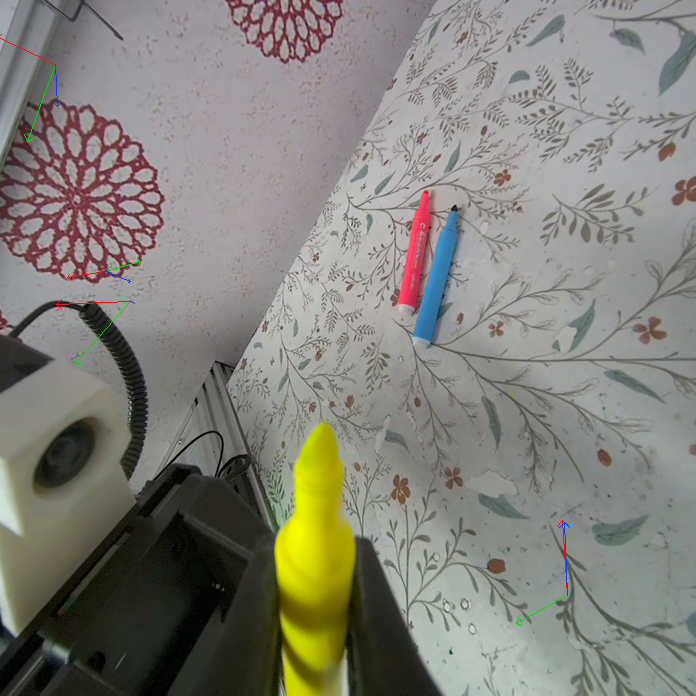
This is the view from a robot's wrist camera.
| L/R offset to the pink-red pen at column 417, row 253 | right 9.7 cm |
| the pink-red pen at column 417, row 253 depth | 35.7 cm |
